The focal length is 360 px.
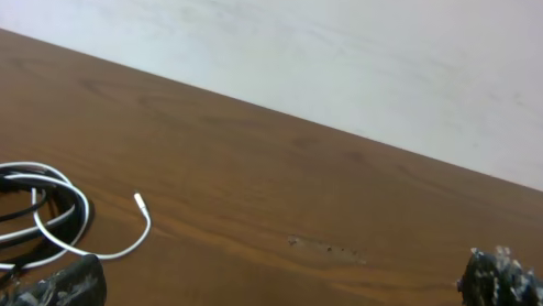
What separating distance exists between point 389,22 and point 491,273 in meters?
0.511

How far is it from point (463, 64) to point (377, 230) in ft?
1.017

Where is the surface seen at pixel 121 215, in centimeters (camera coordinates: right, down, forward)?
(-14.0, 5.8, 33.2)

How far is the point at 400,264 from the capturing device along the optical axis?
365 millimetres

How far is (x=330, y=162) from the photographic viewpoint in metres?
0.514

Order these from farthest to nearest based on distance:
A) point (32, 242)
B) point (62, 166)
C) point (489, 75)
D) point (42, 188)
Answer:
1. point (489, 75)
2. point (62, 166)
3. point (42, 188)
4. point (32, 242)

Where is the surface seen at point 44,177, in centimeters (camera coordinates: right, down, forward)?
(-20.4, 2.2, 32.0)

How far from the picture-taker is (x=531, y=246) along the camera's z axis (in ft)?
1.487

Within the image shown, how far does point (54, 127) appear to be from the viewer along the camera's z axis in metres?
0.424

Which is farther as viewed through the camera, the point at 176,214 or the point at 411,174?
the point at 411,174

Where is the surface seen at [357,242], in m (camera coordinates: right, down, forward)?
(0.093, 0.096, 0.380)

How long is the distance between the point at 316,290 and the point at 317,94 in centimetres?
35.8

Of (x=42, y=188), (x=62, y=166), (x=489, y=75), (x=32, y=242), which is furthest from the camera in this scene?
(x=489, y=75)

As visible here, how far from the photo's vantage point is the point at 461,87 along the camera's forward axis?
1.818ft

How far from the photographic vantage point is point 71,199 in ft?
1.037

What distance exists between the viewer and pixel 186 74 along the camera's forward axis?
2.013 ft

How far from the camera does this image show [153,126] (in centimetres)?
48.0

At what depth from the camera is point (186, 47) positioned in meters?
0.593

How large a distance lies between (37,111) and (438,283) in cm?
50.2

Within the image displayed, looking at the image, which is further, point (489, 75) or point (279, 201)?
point (489, 75)

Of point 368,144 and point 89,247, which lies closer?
point 89,247

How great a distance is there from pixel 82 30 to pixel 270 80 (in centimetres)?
32.9

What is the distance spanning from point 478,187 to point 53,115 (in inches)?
24.49
